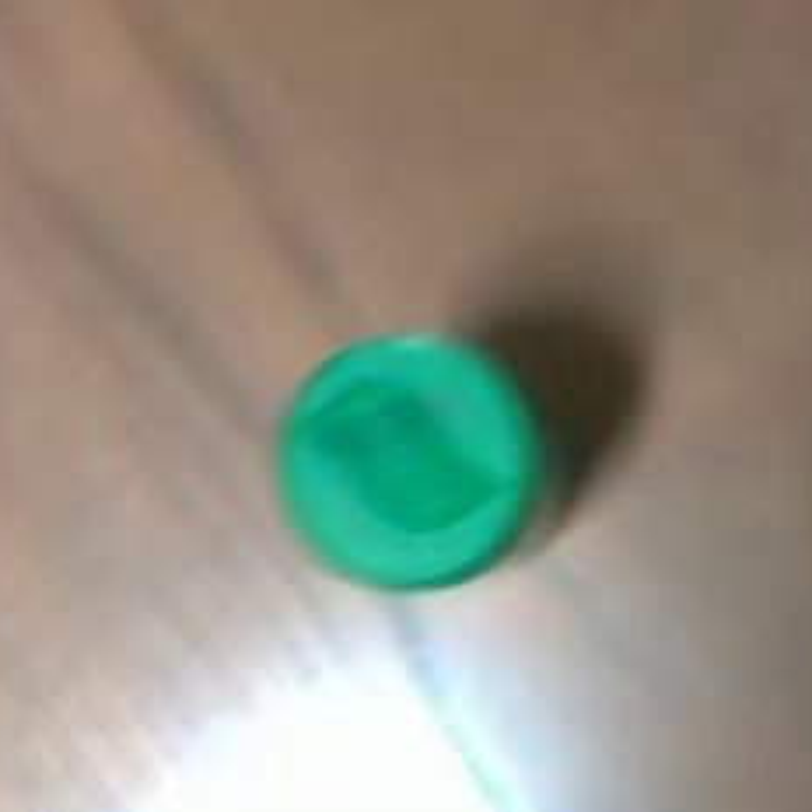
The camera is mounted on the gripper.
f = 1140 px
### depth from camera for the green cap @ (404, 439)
around 28.7 centimeters

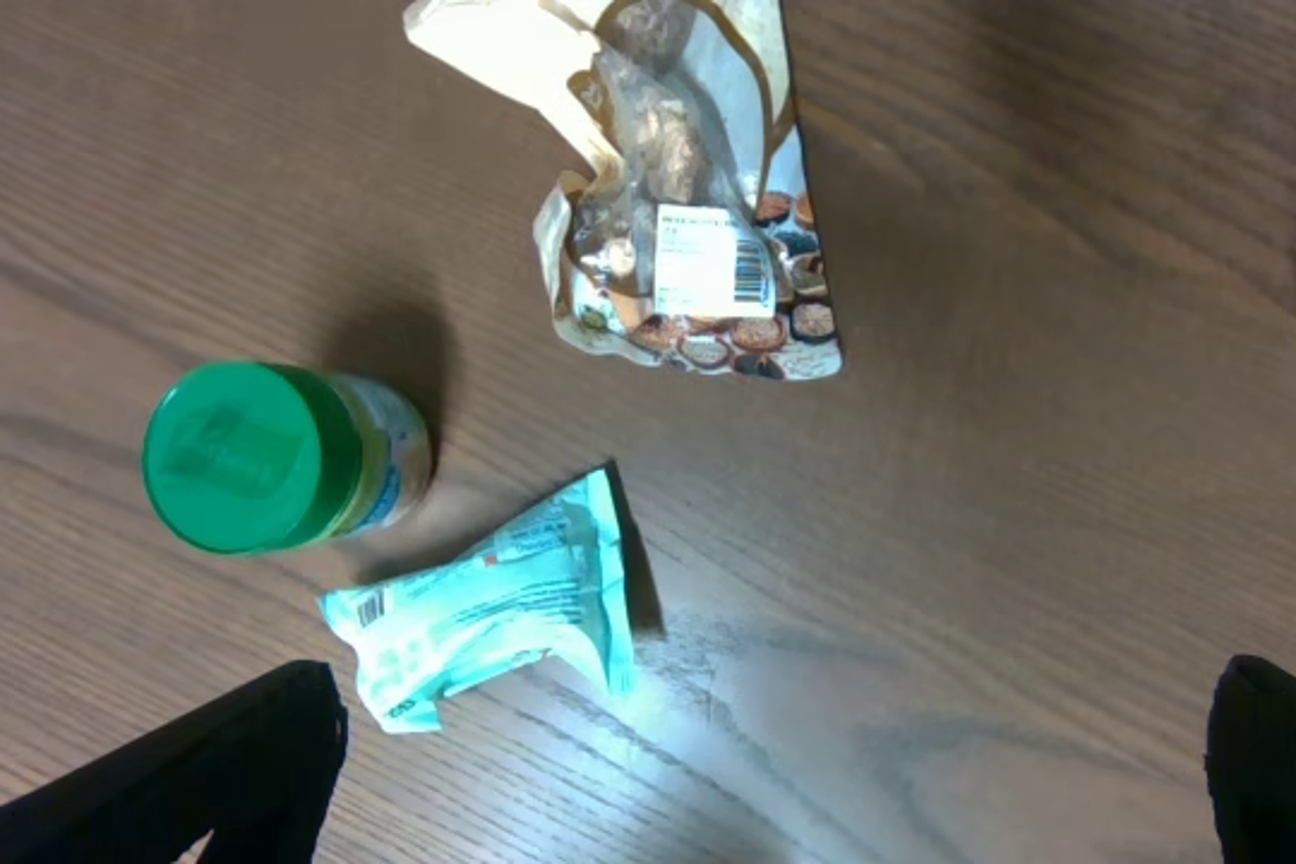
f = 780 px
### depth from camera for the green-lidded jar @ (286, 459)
around 25.5 centimeters

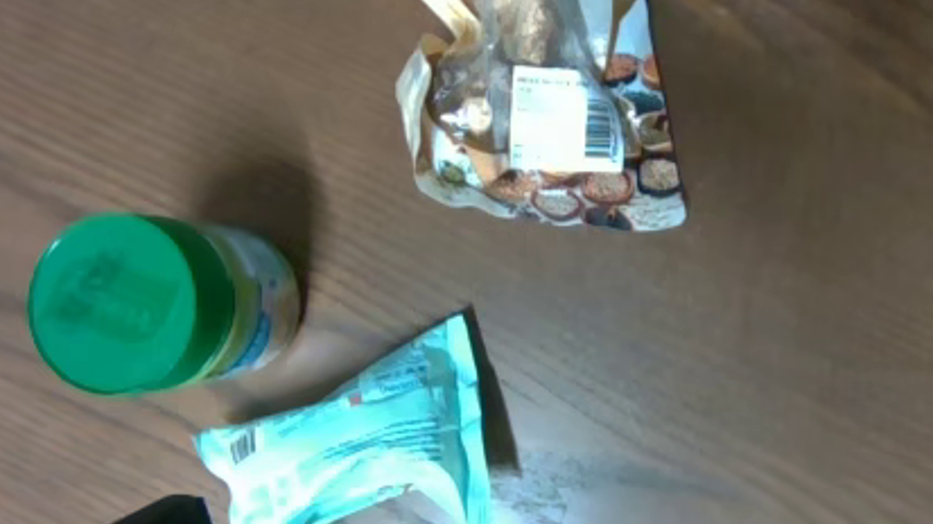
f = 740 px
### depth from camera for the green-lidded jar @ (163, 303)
around 25.5 centimeters

